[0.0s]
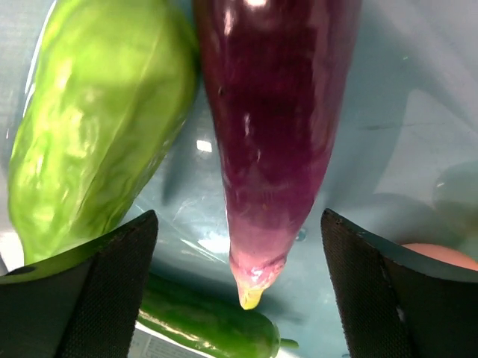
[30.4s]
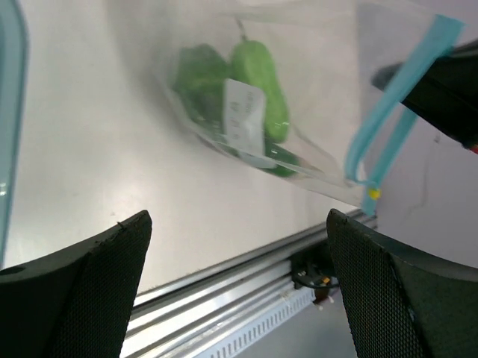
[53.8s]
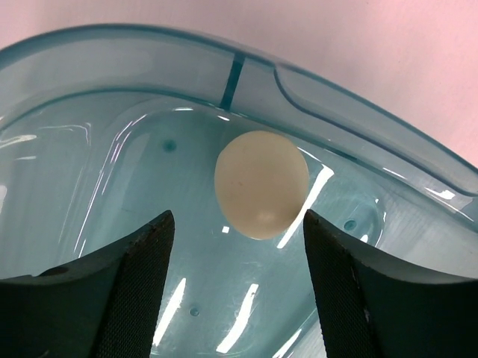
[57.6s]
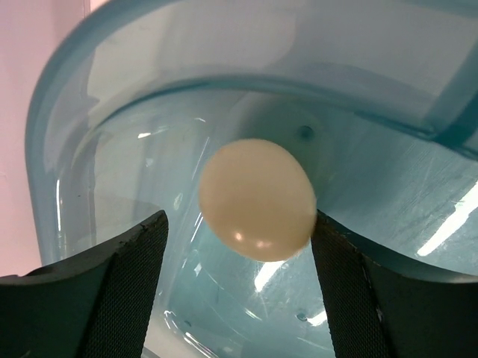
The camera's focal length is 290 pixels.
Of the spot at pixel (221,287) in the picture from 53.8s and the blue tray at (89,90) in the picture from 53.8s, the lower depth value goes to the blue tray at (89,90) in the picture from 53.8s.
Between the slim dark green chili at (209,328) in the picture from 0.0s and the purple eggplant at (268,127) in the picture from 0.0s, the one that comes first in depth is the purple eggplant.
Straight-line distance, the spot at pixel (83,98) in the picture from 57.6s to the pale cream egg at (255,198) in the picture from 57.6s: 13.6 cm.
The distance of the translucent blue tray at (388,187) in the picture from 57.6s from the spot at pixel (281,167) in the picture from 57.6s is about 4.9 cm.
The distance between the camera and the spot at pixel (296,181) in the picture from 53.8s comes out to 14.3 cm.
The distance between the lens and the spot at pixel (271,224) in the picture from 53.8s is 14.6 cm.
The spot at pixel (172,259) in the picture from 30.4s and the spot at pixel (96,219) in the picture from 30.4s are 11.2 cm apart.
